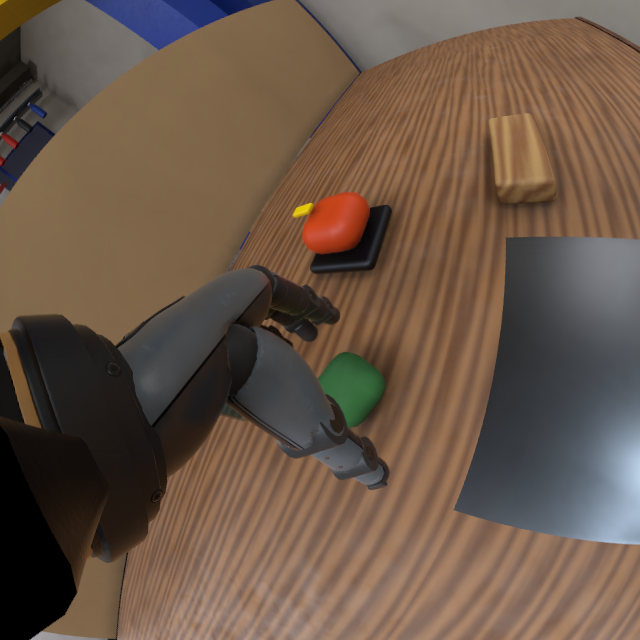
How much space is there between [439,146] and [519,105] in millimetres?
156

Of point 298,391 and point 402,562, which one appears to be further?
point 402,562

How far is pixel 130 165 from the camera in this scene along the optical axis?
365mm

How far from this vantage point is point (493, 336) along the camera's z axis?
0.584 ft

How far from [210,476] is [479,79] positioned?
0.790 meters

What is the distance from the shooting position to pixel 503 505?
121mm

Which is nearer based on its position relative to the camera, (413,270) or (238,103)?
(413,270)

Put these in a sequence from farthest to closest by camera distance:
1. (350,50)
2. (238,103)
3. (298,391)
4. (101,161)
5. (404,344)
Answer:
(350,50) → (238,103) → (101,161) → (404,344) → (298,391)

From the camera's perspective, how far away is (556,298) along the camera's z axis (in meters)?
0.154

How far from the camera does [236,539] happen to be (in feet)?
0.745

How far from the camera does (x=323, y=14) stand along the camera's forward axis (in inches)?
33.04

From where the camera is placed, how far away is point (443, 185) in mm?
275

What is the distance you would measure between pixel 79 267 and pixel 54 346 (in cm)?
45.5

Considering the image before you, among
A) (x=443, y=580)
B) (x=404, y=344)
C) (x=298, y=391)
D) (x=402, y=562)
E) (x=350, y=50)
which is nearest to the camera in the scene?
(x=298, y=391)

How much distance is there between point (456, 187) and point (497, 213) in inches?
2.64

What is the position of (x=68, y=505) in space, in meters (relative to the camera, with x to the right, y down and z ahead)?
(-0.019, 0.014, 0.012)

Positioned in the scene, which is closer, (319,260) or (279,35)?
(319,260)

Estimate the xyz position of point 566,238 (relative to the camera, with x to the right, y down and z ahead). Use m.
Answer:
(0.204, -0.067, 0.161)

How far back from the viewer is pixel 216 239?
1.681 ft

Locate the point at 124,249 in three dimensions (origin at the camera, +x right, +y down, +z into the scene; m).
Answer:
(-0.331, -0.120, 0.384)

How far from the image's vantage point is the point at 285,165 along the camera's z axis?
617 mm

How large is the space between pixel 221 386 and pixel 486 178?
317 millimetres

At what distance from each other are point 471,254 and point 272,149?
567 mm
